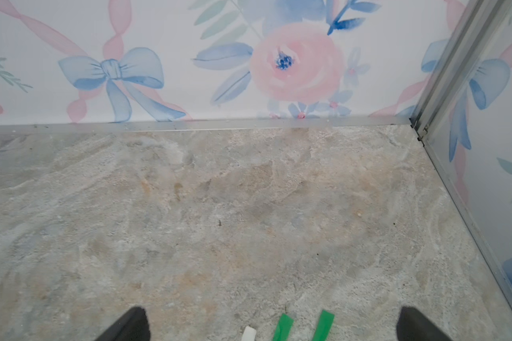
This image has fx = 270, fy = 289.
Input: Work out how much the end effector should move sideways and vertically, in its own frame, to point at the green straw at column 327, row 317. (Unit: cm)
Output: 4.3 cm to the right; 15.3 cm down
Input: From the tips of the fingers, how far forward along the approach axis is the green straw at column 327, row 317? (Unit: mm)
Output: ~114 mm
